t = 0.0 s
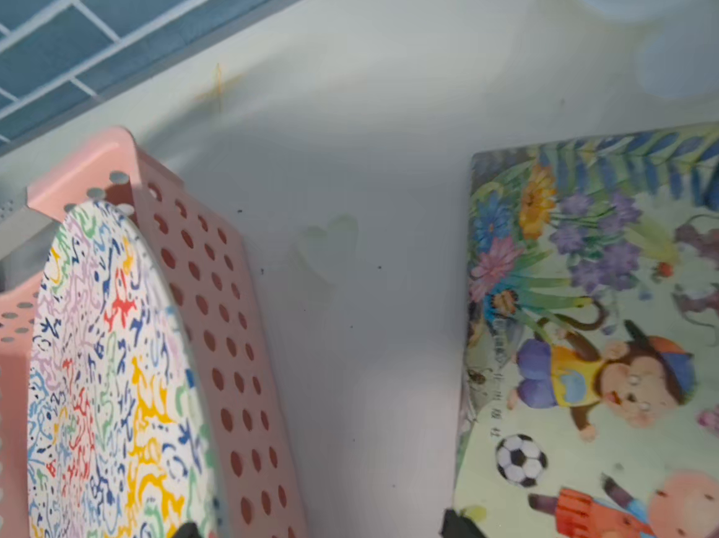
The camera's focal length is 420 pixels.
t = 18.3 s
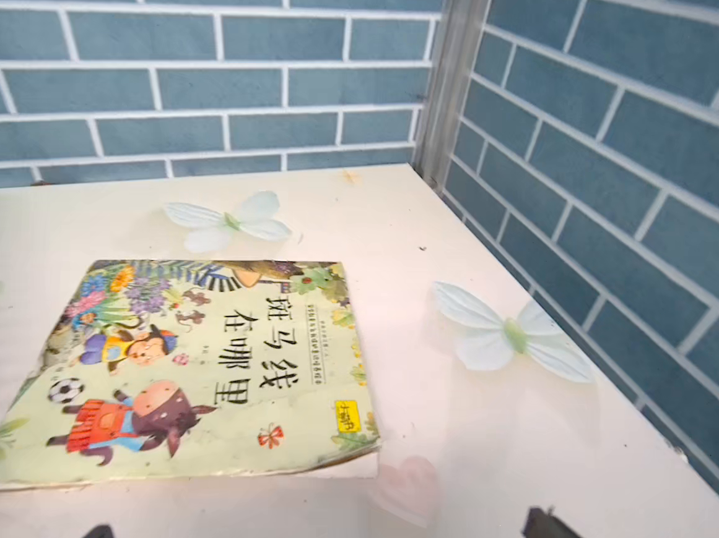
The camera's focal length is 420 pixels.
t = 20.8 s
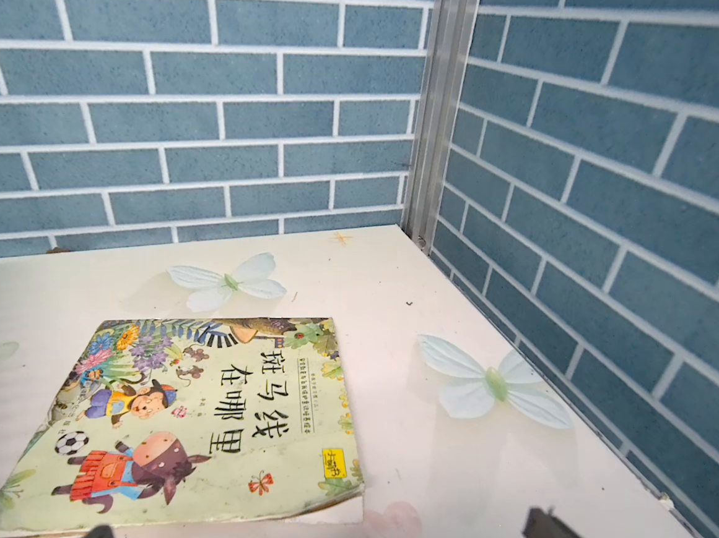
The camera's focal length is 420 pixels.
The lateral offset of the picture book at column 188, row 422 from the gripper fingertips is 8 cm to the left.
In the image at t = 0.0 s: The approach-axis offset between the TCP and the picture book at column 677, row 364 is 6 cm.
